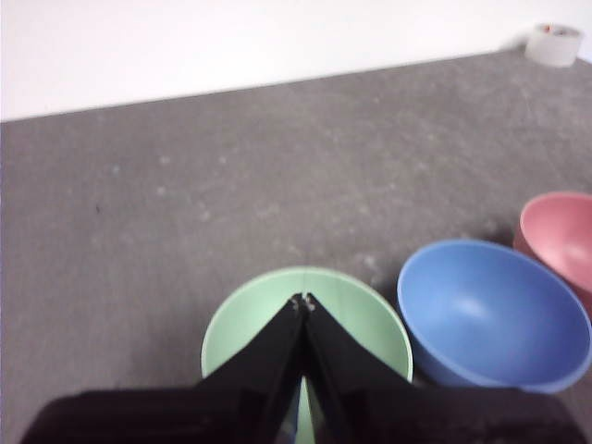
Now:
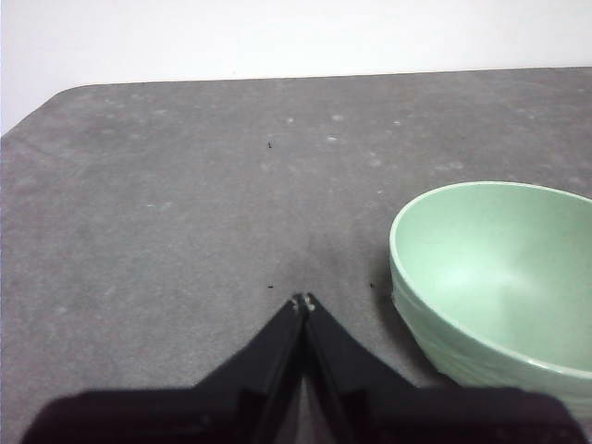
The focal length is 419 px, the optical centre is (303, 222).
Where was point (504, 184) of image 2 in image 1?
[291, 271]
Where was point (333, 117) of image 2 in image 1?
[160, 159]
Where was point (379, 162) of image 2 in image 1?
[208, 215]
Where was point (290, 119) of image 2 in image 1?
[116, 169]
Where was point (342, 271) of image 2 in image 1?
[180, 352]
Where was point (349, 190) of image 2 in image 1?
[181, 255]
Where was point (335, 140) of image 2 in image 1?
[164, 191]
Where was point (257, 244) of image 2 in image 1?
[99, 341]
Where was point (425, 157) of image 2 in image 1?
[248, 202]
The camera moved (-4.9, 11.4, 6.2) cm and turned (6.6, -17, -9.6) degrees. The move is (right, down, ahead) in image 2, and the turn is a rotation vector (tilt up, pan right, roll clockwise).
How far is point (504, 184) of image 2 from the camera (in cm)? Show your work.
In image 1: (291, 271)
Lens distortion: small
Corrected for the turn = (291, 271) rotated by (-6.6, 17, 9.6) degrees = (406, 331)
Parallax in y = 331 - 184 = 147 px
Pixels from centre = 331 - 222 = 109 px
Depth = (focal length × move down - pixels from centre × move ahead) / parallax = (419 × 11.4 - 109 × 6.2) / 147 = (4776.6 - 675.8) / 147 = 4100.8 / 147 = 27.9 cm
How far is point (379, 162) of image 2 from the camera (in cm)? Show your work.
In image 1: (208, 215)
Lens distortion: small
Corrected for the turn = (208, 215) rotated by (-6.6, 17, 9.6) degrees = (332, 258)
Parallax in y = 258 - 162 = 96 px
Pixels from centre = 258 - 222 = 36 px
Depth = (focal length × move down - pixels from centre × move ahead) / parallax = (419 × 11.4 - 36 × 6.2) / 96 = (4776.6 - 223.2) / 96 = 4553.4 / 96 = 47.4 cm
